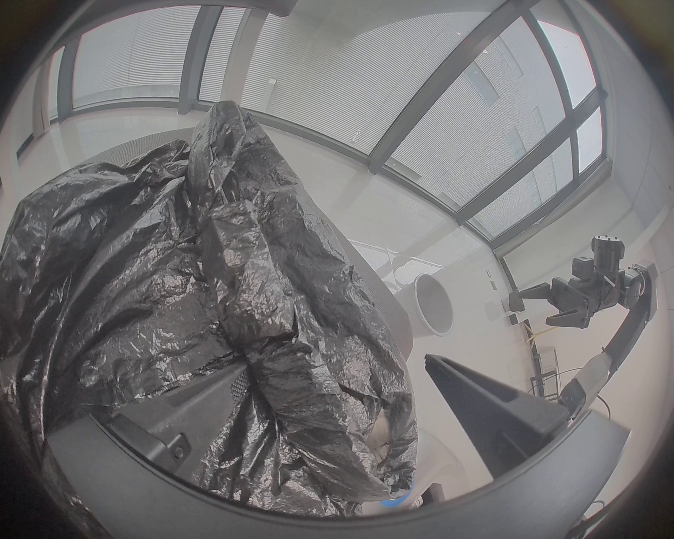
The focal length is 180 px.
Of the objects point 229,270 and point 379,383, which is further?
point 379,383

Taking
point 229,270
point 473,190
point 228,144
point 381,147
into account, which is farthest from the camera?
point 473,190

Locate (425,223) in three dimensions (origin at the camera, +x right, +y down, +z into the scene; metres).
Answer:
(0.723, -0.395, 1.376)

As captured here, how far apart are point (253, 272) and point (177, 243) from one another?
5.0 cm

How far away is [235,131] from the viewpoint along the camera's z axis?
0.098 metres

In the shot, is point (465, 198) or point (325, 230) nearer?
point (325, 230)

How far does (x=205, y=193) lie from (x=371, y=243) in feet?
2.876

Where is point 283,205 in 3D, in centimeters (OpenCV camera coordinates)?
(-4.0, -4.9, 12.7)

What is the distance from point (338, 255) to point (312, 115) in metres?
1.394

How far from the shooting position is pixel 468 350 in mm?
943

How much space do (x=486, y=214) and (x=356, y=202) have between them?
2.155 m

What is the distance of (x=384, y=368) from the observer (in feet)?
0.372

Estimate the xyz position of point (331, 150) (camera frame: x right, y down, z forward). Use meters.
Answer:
(-0.047, -0.906, 1.195)

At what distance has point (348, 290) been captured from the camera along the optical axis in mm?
120

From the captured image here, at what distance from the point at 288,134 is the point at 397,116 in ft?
2.630

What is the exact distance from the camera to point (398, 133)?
106.4 centimetres

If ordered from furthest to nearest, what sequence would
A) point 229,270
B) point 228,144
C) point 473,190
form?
point 473,190, point 228,144, point 229,270

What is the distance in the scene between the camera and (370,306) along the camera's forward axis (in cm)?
12.3

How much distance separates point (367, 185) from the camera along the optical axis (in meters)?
1.184

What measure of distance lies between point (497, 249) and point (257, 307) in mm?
3667

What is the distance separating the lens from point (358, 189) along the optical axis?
1.098 meters

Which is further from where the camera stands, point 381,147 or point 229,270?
point 381,147

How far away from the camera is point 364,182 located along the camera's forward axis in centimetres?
119.2
